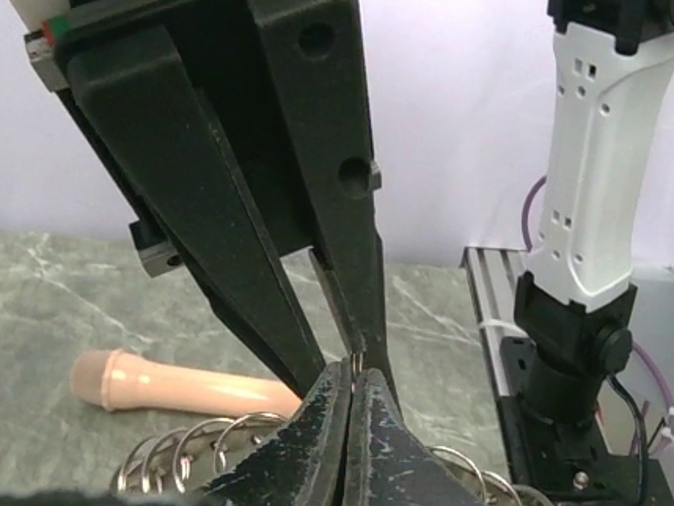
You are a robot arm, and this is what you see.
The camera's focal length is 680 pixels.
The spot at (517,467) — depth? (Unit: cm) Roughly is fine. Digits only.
53

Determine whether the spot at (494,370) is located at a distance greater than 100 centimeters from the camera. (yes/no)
No.

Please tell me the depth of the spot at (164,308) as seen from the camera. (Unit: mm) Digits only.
693

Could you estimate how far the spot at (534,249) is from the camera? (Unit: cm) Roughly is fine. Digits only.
49

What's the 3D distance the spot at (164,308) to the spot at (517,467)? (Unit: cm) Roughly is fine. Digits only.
38

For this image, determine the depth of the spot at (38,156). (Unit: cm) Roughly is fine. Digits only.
80

